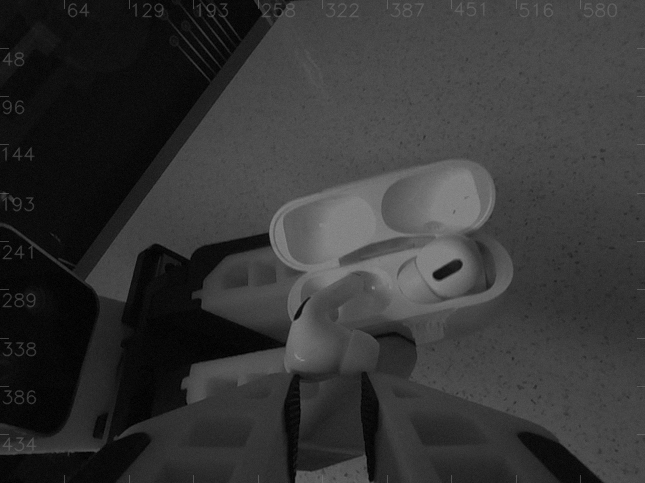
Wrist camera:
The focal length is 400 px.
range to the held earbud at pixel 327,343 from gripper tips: 1.1 cm
